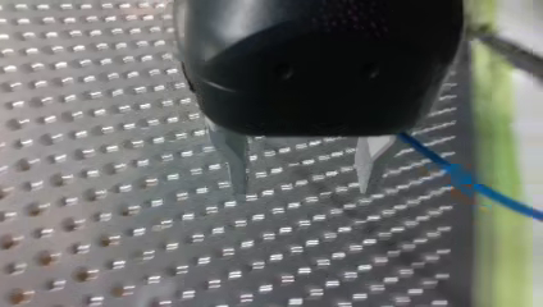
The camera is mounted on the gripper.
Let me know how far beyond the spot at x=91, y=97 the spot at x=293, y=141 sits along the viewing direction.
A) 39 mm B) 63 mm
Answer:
A)
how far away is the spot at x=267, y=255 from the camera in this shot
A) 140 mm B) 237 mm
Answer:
B)
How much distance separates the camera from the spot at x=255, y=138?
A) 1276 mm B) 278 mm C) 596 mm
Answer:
B)
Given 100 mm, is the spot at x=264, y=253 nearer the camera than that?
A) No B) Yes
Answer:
A)
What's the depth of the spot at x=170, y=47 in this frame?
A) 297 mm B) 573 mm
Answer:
A)
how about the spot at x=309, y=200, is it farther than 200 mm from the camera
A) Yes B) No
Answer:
A)
